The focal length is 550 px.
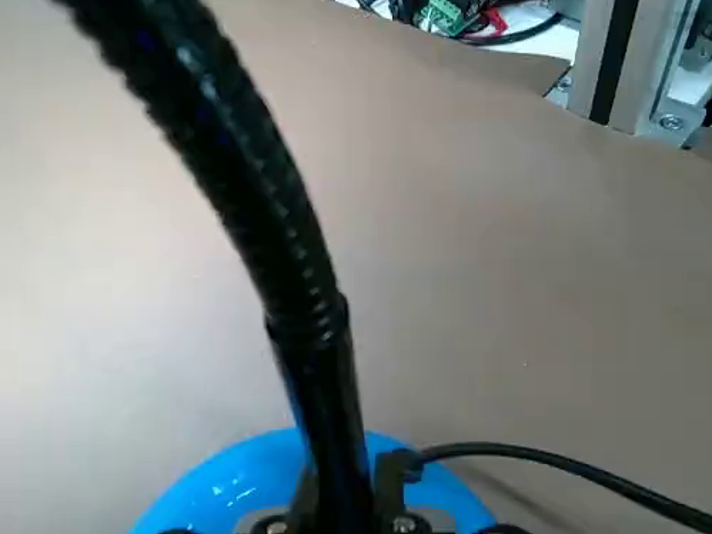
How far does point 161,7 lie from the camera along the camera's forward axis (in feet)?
0.136

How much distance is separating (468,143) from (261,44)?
168mm

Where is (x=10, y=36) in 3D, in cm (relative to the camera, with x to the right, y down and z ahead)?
(-25.5, -17.1, 42.8)

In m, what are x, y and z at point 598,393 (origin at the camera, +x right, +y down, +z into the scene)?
(0.088, 0.046, 0.193)

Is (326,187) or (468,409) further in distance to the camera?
(326,187)

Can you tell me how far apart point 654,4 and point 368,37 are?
18.1cm

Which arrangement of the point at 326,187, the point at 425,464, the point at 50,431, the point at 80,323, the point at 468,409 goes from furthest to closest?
the point at 326,187, the point at 80,323, the point at 50,431, the point at 468,409, the point at 425,464

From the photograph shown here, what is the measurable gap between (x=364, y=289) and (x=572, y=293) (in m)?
0.086

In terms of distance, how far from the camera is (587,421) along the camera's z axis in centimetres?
18.7

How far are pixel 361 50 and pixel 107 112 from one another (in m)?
0.160

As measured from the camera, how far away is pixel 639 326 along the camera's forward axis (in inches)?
8.11

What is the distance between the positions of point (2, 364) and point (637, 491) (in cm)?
24.9

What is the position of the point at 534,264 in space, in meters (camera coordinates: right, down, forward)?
(0.076, -0.001, 0.231)

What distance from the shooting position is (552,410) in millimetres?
192

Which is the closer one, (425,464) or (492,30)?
(425,464)

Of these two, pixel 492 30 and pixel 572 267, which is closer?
pixel 572 267

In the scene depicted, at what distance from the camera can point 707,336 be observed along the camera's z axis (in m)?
0.199

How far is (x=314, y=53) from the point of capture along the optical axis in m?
0.353

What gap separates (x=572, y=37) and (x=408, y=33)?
0.106 meters

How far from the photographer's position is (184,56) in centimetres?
4.3

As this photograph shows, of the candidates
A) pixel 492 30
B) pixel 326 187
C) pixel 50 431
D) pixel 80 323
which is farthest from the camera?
pixel 492 30

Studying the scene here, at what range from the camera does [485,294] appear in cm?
22.6

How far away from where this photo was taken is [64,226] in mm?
290
